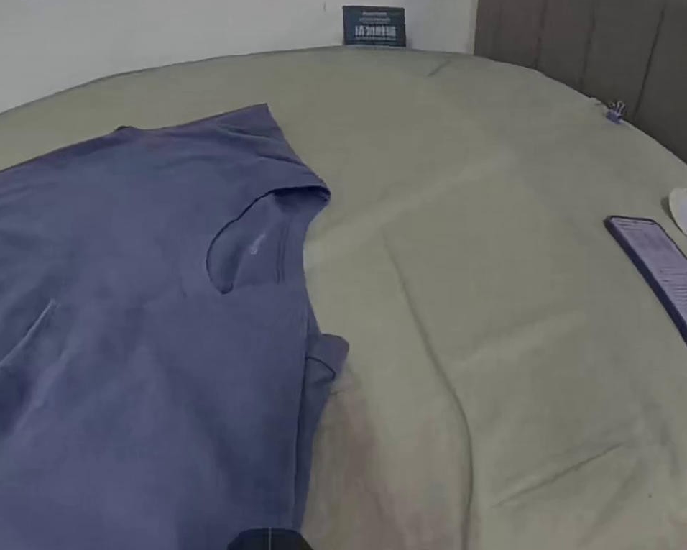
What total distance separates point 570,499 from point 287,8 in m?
1.192

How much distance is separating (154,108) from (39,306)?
0.447 meters

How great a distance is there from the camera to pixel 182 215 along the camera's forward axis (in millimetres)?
306

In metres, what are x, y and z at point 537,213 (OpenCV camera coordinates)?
(0.172, -0.060, 0.343)

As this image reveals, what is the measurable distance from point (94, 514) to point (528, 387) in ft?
0.758

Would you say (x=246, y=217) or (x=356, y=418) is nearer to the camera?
(x=356, y=418)

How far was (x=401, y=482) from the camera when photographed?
164mm

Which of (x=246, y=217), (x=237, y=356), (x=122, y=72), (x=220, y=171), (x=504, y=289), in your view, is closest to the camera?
(x=237, y=356)

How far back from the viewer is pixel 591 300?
0.265 metres

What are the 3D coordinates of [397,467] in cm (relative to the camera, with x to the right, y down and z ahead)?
(2.7, 8.5, 16.9)

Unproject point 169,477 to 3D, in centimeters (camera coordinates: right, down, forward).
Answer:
(-7.8, 9.0, 15.7)

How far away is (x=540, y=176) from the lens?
1.306ft

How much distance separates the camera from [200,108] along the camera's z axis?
1.775 ft

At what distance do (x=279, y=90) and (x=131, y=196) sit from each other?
0.365 metres

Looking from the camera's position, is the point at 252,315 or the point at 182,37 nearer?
the point at 252,315

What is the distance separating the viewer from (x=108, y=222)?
29.7 centimetres

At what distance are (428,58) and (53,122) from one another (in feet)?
2.528

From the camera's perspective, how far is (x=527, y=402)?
200 mm

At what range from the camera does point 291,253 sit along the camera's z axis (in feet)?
0.908

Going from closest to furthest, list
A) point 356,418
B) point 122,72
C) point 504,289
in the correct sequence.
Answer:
1. point 356,418
2. point 504,289
3. point 122,72

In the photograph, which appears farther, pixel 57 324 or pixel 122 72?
pixel 122 72

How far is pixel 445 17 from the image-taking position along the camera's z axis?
1.057 meters

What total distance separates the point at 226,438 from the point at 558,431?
17.0 centimetres
